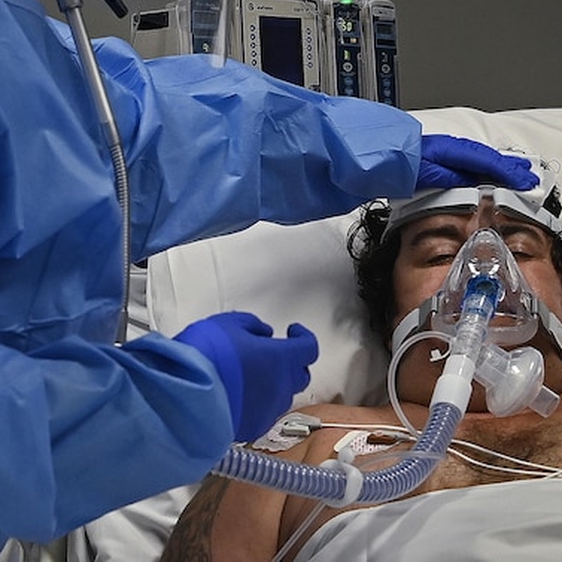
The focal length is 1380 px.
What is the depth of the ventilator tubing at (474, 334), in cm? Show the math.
Opposite edges: (222, 478), (497, 231)
True size ≈ 39.9 cm
Size in pixels = √((497 - 222)² + (478 - 231)²) = 370 px
Distance from the camera = focal length × true size / size in pixels = 1380 × 39.9 / 370 = 148.8 cm
